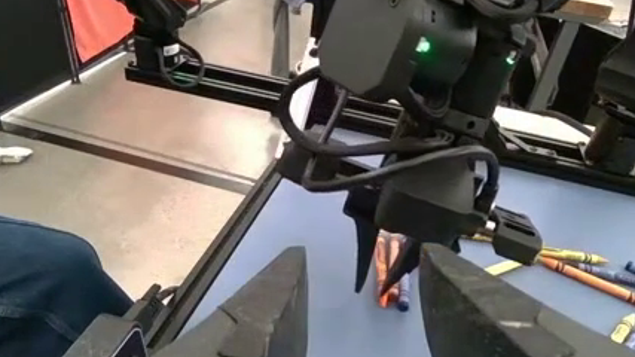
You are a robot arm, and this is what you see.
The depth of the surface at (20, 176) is 5.8 ft.
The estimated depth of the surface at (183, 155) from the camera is 6.7 ft.
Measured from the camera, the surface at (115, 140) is 6.8 ft away.
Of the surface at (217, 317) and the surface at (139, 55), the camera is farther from the surface at (139, 55).
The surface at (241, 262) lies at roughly 1.3 ft from the camera.
